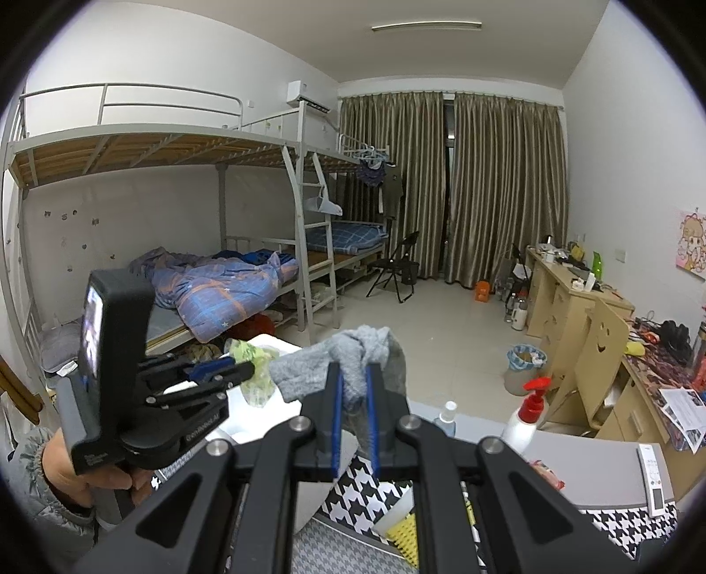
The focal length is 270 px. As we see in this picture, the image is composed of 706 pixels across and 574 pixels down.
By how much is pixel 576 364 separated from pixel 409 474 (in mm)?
1483

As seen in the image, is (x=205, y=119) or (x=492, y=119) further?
(x=492, y=119)

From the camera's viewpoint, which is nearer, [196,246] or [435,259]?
[196,246]

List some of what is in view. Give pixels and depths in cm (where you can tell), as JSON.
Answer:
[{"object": "grey sock", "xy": [353, 357], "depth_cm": 12.7}, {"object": "box", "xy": [273, 342]}, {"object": "white remote", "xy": [654, 479]}]

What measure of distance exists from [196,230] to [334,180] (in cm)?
244.8

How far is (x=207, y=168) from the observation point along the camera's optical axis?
79.62 inches

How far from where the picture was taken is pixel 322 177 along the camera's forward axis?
1.979 meters

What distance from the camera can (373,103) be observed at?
10.732 feet

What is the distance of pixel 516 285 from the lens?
2637 millimetres

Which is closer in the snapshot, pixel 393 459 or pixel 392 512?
pixel 393 459

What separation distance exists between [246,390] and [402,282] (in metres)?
3.359

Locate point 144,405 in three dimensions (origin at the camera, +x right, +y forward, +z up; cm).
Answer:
(-13.4, 12.5, -6.7)

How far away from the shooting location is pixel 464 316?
8.707 feet

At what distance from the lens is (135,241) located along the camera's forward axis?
1.571m

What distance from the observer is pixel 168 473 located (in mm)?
273

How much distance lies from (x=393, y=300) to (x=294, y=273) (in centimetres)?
136.0

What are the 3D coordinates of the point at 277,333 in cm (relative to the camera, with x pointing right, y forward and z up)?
(-64.2, 221.5, -27.8)

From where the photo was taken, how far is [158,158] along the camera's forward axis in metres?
1.390
